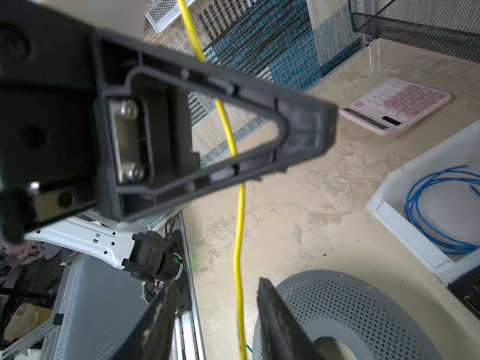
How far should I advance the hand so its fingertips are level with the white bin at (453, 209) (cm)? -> Around 17.4cm
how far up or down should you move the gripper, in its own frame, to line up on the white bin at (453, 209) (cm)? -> Down by 8.0cm
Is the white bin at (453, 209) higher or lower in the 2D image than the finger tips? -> Higher
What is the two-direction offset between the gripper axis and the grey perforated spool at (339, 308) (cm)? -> Right by 15.5cm / down by 16.4cm
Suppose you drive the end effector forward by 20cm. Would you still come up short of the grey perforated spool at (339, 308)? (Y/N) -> N
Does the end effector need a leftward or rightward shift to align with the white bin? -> Right
